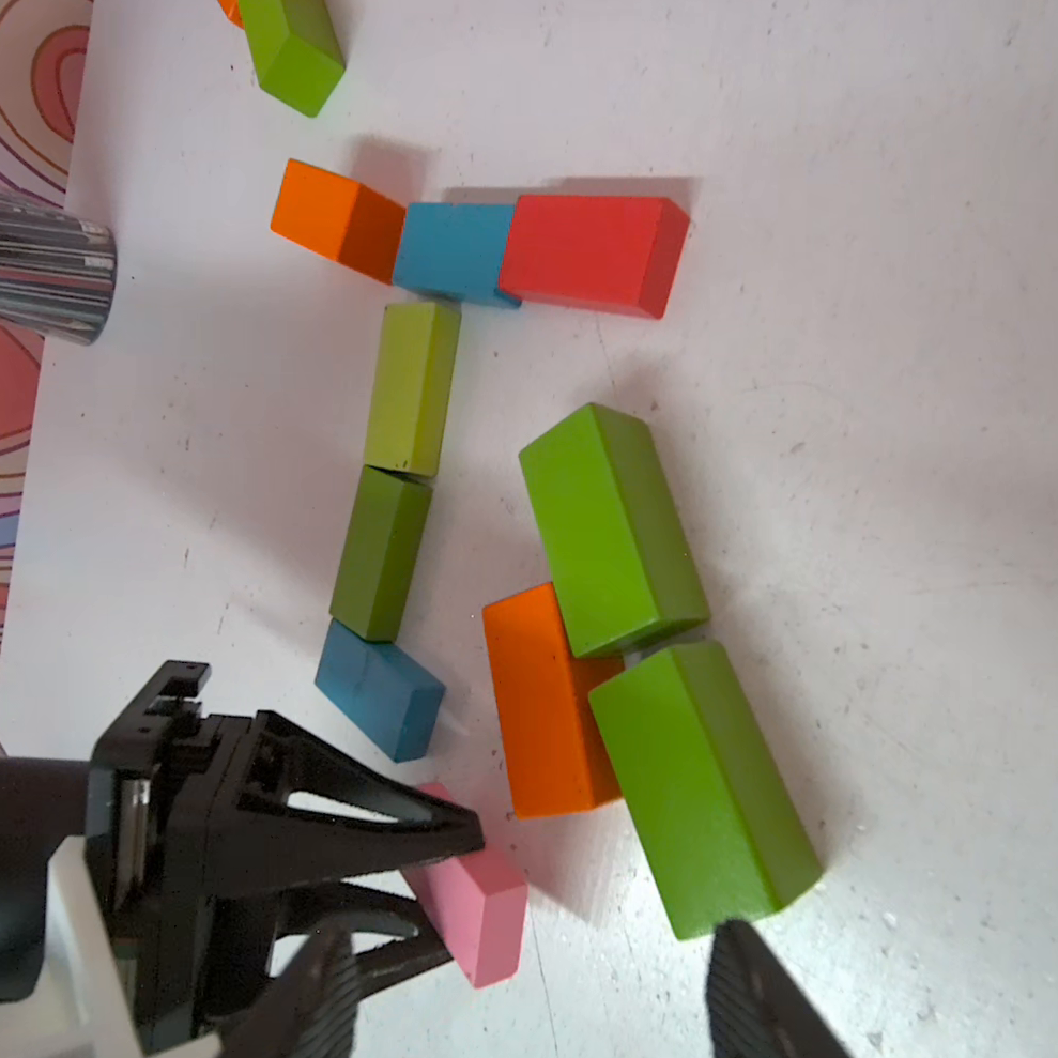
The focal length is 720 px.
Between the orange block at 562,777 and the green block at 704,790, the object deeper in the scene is the orange block.
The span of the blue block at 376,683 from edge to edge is 3.3 cm.
